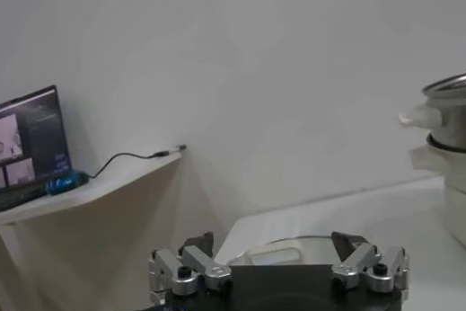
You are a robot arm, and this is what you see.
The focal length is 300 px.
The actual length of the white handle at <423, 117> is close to 5.1 centimeters.
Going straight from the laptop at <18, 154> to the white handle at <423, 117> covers 98.0 centimeters.
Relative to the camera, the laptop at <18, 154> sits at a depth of 81.1 centimeters.
